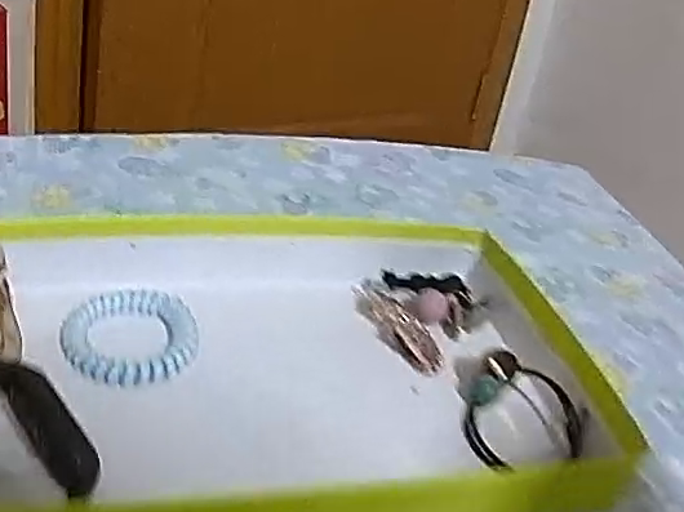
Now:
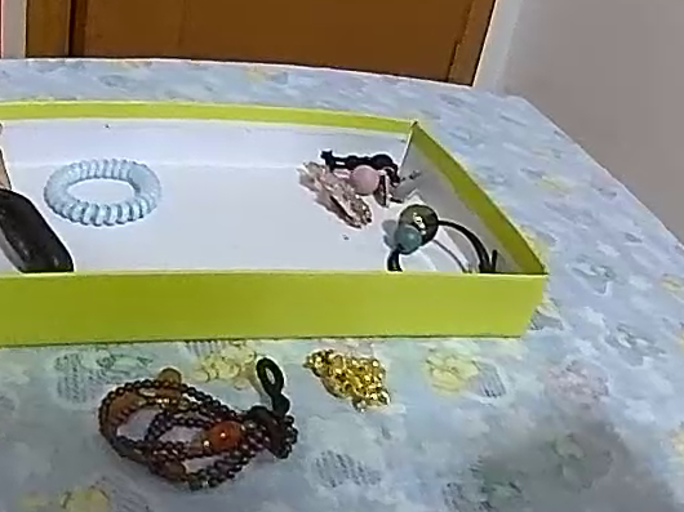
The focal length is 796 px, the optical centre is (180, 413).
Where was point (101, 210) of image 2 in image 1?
[129, 368]
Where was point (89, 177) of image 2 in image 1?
[113, 314]
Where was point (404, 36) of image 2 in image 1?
[431, 69]
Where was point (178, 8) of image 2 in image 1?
[195, 44]
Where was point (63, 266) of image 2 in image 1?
[87, 473]
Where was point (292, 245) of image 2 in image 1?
[352, 405]
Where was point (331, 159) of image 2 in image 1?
[391, 280]
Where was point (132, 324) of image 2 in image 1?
out of view
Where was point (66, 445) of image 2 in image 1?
out of view
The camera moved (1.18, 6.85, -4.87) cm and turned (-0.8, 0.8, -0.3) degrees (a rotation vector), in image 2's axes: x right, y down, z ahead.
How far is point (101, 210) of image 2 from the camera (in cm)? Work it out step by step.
Same point in image 1: (129, 368)
Lens distortion: small
Corrected for the turn = (129, 368) rotated by (0.8, -0.8, 0.3) degrees = (118, 356)
Disparity in y = 356 - 210 = 146 px
Pixels from centre = 356 - 413 = -57 px
Depth = (focal length * move down - pixels from centre * move ahead) / disparity = (796 * 6.85 - (-57) * (-4.87)) / 146 = (5452.6 - 277.59) / 146 = 5175.01 / 146 = 35.4 cm
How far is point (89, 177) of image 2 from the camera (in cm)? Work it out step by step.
Same point in image 1: (113, 314)
Lens distortion: too large to triangulate
Depth: about 37.2 cm
